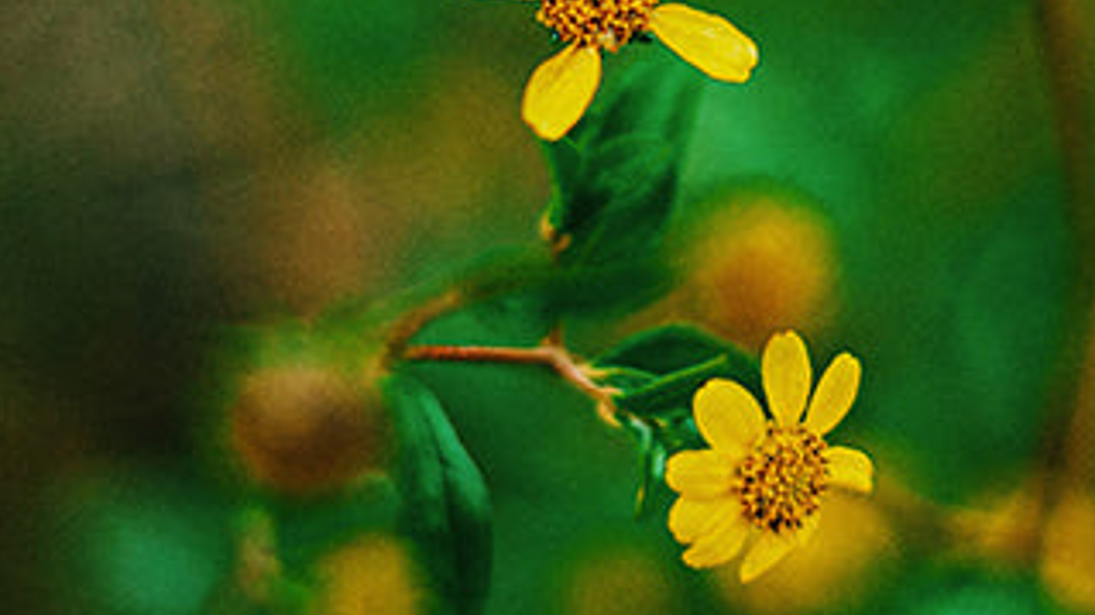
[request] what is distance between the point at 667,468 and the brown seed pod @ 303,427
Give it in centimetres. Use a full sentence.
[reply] The brown seed pod @ 303,427 lies at a distance from the point at 667,468 of about 6.0 cm.
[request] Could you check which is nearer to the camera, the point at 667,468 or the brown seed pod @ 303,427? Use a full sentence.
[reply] Checking the point at 667,468 against the brown seed pod @ 303,427, the one with less depth is the point at 667,468.
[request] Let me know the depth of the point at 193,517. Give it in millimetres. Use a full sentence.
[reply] The camera is separated from the point at 193,517 by 379 mm.
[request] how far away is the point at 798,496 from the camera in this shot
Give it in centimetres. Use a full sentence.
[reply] Looking through the camera, the point at 798,496 is about 23.0 cm away.
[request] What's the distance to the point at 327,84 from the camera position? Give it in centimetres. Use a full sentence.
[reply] Measured from the camera, the point at 327,84 is 44.3 cm away.
